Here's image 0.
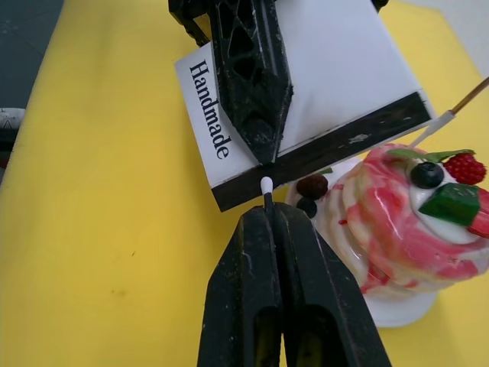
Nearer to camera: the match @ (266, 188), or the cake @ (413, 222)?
The match
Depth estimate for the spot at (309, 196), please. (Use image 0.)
7.9 in
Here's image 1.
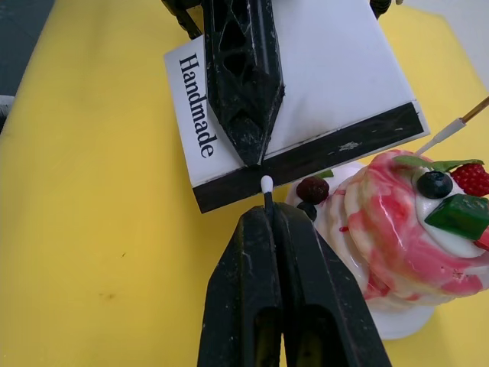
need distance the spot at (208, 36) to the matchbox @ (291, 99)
1.6 in
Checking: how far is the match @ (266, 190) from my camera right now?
4.2 in
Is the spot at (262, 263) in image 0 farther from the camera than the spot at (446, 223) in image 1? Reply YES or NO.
NO
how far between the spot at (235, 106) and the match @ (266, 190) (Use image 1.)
1.3 in
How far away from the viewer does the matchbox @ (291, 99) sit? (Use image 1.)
4.4 in
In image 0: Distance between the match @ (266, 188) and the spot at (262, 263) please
1.8 in
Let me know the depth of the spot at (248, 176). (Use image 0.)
4.6 in
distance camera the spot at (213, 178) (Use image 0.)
4.8 in
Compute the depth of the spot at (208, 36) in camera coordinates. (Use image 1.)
4.5 in
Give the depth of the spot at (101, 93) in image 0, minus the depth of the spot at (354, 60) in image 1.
4.2 in
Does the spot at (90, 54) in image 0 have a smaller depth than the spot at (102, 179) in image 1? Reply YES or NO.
NO
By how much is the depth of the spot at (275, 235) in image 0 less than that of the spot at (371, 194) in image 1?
2.9 in
